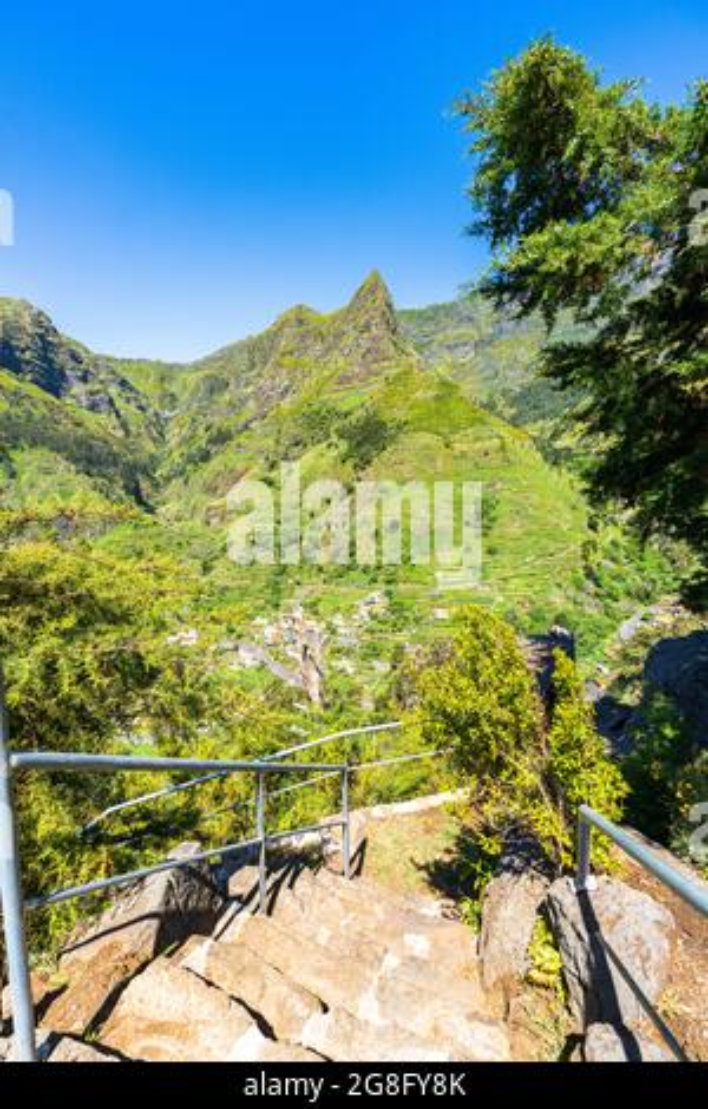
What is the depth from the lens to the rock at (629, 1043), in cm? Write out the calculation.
Opposite edges: (583, 1056), (675, 1057)
Physical size parallel to the image plane ≈ 36.2 cm
Size in pixels = √((675 - 583)² + (1057 - 1056)²) = 92 px
Focal length ≈ 560 px
Depth = focal length × physical size / size in pixels = 560 × 36.2 / 92 = 220.3 cm
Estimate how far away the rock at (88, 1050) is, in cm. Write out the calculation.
Opposite edges: (46, 1058), (121, 1058)
Physical size parallel to the image plane ≈ 24.4 cm
Size in pixels = 121 - 46 = 75 px
Depth = focal length × physical size / size in pixels = 560 × 24.4 / 75 = 182.2 cm
